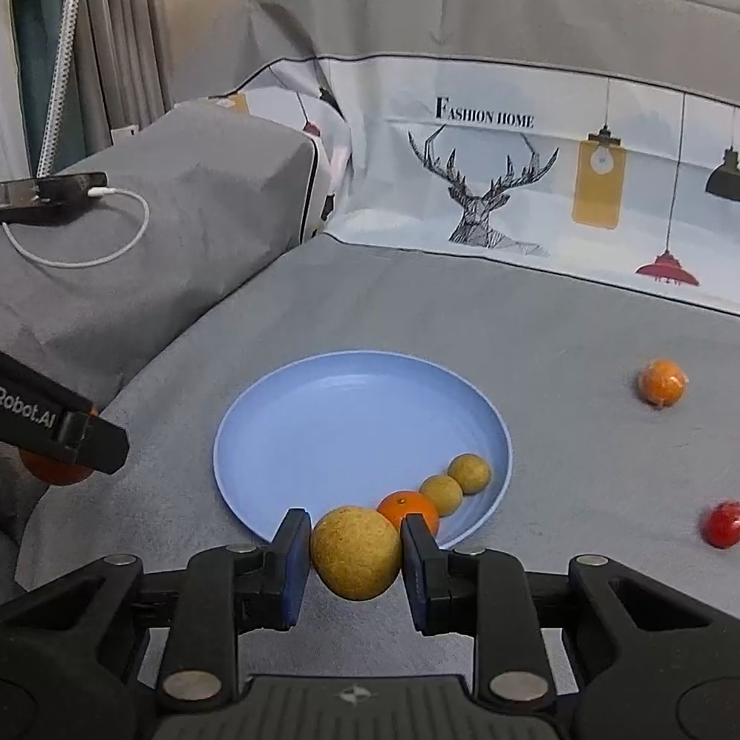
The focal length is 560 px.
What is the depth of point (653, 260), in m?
0.594
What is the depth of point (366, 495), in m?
0.356
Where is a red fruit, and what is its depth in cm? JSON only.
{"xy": [727, 522], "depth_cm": 29.9}
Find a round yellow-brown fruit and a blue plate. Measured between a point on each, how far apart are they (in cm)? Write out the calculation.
Round yellow-brown fruit: pixel (356, 542), depth ≈ 12.8 cm
Blue plate: pixel (327, 431), depth ≈ 39.9 cm
Offset in the image plane ≈ 2.3 cm
Depth offset = 39.9 - 12.8 = 27.1 cm
Distance = sqrt(offset in the image plane^2 + depth offset^2) = sqrt(2.3^2 + 27.1^2) = 27.2 cm
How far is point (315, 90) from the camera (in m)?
0.673
